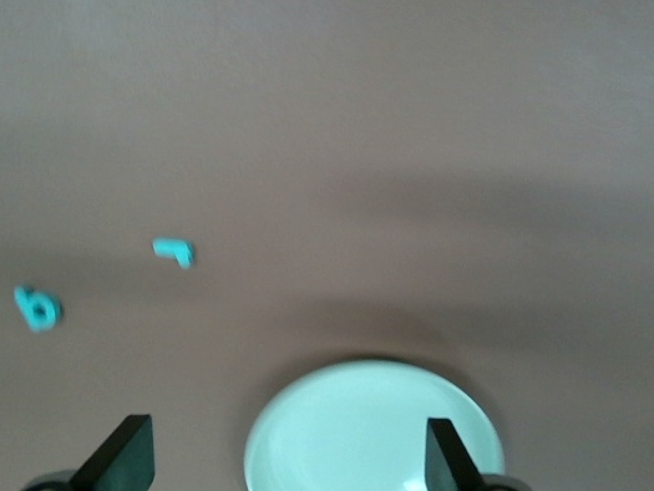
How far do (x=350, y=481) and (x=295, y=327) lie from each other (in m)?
0.146

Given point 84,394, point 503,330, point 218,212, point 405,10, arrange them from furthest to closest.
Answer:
1. point 84,394
2. point 503,330
3. point 218,212
4. point 405,10

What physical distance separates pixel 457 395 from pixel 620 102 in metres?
0.226

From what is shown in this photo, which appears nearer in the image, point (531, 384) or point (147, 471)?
point (147, 471)

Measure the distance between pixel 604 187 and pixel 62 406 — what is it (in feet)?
1.450

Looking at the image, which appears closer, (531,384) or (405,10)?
(405,10)

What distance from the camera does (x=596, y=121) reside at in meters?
0.314

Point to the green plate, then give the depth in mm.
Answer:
(371, 454), 388 mm

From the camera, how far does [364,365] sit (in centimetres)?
34.7

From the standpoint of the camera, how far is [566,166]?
1.059 feet

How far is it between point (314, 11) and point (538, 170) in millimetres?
178

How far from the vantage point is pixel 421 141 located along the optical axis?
0.320 m

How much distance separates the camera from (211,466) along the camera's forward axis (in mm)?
400

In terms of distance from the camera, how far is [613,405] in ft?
1.231

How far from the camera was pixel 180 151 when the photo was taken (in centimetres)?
32.5

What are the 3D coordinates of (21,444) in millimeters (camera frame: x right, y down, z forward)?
(-257, 167, 398)

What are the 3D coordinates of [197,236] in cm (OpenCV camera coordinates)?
(-9.2, -0.7, 34.2)

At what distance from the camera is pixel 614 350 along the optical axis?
36.1 centimetres
